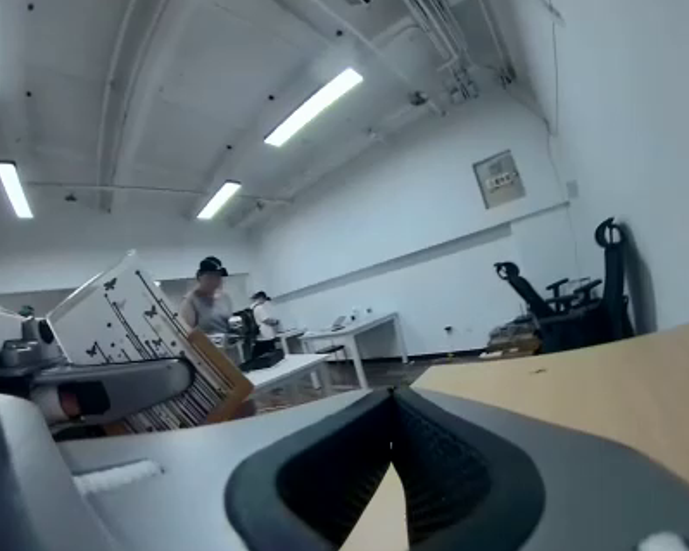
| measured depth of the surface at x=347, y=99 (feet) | 8.2 |
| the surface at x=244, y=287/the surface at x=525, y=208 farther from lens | surface at x=244, y=287 |
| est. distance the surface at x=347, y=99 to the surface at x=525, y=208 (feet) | 7.2 |
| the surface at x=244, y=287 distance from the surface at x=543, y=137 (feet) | 17.9 |
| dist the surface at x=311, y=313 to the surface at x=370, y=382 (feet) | 6.4 |
